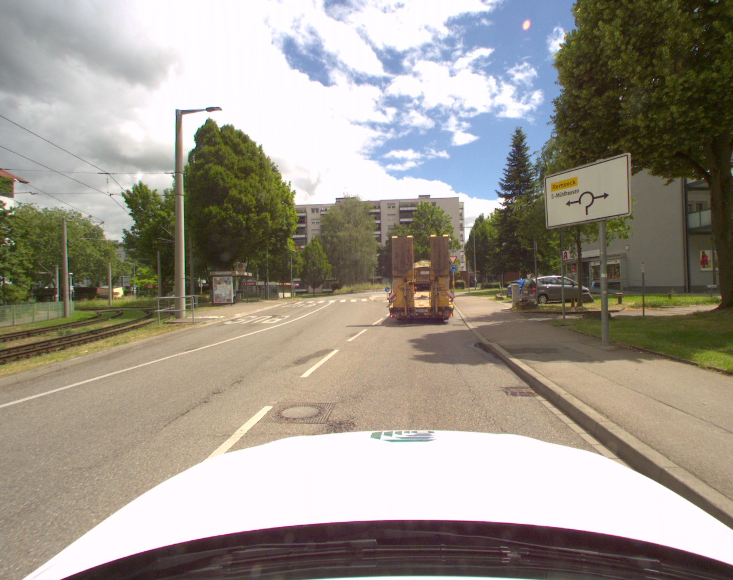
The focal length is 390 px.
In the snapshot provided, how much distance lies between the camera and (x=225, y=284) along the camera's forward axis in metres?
29.2

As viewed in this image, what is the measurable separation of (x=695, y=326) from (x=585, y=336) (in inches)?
125

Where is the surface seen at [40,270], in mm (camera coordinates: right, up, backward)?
(-60450, 3661, -78370)

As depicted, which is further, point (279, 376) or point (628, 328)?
point (628, 328)

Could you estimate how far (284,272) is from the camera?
1858 inches

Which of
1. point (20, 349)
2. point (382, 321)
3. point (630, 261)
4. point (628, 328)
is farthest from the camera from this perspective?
point (630, 261)

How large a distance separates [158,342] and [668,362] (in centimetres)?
1205

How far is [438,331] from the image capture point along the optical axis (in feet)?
42.3

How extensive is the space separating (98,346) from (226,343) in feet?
10.9

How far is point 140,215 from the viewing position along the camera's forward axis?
50903mm

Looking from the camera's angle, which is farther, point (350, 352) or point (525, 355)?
point (350, 352)

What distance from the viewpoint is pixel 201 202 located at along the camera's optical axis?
28.9 meters

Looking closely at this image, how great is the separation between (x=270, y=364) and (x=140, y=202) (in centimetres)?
5079

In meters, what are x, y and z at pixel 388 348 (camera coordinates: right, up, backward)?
(0.59, -1.42, -9.59)

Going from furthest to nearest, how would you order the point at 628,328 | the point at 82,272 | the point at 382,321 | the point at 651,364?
the point at 82,272 > the point at 382,321 > the point at 628,328 > the point at 651,364

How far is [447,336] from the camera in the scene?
11747 millimetres

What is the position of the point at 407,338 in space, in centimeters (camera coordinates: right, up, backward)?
(125, -138, -1141)

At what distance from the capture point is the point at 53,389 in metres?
6.44

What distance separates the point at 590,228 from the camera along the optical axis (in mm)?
15289

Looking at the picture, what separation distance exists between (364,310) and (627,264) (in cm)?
1940

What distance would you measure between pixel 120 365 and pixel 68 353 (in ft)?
8.90

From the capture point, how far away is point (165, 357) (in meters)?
8.96

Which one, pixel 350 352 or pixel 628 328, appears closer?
pixel 350 352
